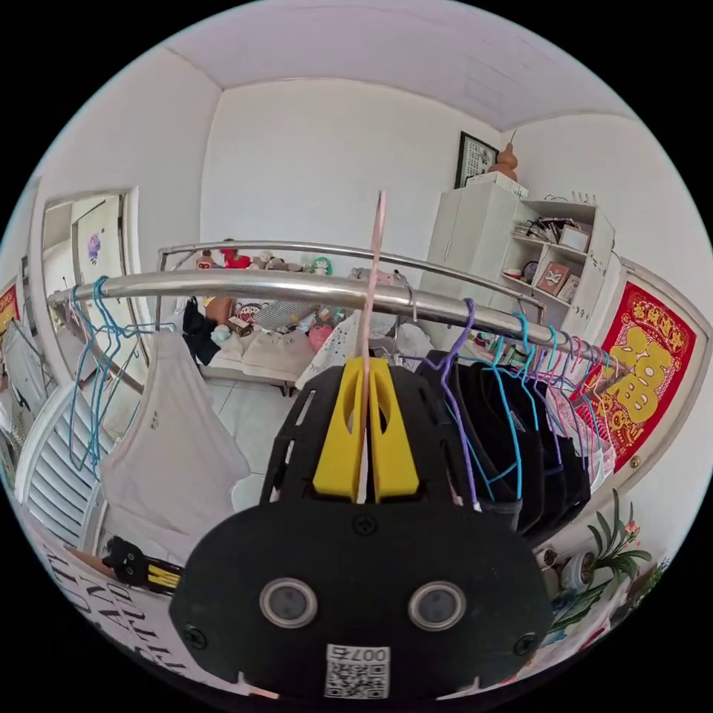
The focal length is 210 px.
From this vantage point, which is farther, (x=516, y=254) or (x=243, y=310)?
(x=243, y=310)

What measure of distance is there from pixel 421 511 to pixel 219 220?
226.8 centimetres

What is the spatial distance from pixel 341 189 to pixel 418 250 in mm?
878

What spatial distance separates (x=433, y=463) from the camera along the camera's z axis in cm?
6.4

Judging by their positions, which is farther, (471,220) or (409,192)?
(409,192)

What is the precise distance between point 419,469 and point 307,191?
198.6 centimetres

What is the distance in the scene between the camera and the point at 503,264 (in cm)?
107.7

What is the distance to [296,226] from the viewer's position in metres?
1.55

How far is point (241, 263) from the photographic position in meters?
1.45

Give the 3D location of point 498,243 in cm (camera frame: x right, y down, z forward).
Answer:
(91.3, -76.0, 101.5)

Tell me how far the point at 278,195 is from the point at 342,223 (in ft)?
2.01

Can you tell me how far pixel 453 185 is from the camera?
1345 mm

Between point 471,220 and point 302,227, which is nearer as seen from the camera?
point 471,220

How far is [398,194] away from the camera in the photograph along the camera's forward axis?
1417 mm

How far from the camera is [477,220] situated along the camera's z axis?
40.69 inches

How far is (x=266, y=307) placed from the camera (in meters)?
1.45

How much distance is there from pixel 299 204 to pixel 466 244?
135.4 cm

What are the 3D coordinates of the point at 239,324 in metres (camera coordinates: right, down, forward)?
(-0.883, -0.294, 1.452)

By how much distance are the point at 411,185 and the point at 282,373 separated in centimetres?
184.1

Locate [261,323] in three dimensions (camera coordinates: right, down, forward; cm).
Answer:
(-71.6, -30.4, 149.4)

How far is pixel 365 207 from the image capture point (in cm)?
148.5
